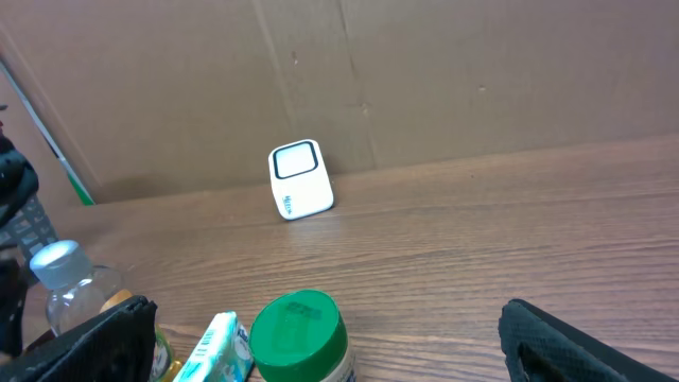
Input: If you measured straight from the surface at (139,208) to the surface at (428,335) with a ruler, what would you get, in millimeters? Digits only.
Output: 745
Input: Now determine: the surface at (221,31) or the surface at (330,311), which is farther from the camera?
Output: surface at (221,31)
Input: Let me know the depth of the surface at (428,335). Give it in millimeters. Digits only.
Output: 300
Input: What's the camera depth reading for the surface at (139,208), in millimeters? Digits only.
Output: 803
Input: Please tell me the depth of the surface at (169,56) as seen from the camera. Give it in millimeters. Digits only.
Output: 669
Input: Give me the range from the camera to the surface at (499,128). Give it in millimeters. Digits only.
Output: 565
